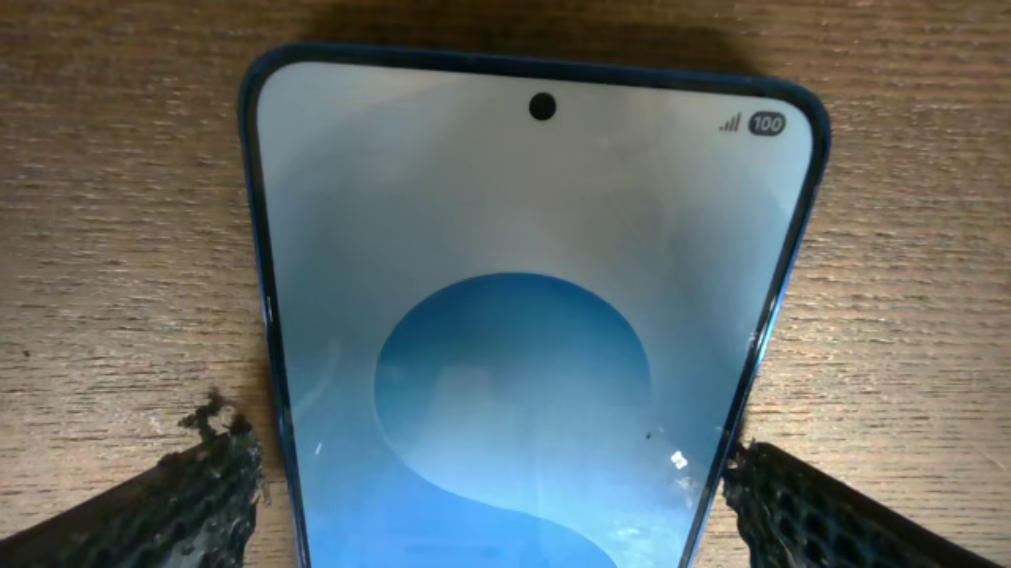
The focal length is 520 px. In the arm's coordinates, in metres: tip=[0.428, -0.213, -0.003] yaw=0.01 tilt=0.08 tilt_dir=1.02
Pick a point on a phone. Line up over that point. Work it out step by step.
Phone: pixel (531, 215)
Spot straight below the gripper: (500, 465)
Gap right in the picture ≈ 0.003 m
Gap up in the picture ≈ 0.049 m
Picture right, in the arm's axes = (cos(yaw), sin(yaw)) = (cos(0.01), sin(0.01)) = (1.000, 0.010)
Picture up, in the arm's axes = (-sin(yaw), cos(yaw)) = (-0.010, 1.000)
Move = gap right × picture right + gap up × picture up = 0.003 × (1.000, 0.010) + 0.049 × (-0.010, 1.000) = (0.003, 0.049) m
Goal = tip + move = (0.428, -0.213) + (0.003, 0.049) = (0.431, -0.164) m
Length of the move = √(0.003² + 0.049²) = 0.049 m
Lined up already (within 0.02 m)? 0.049 ≥ 0.02, so no
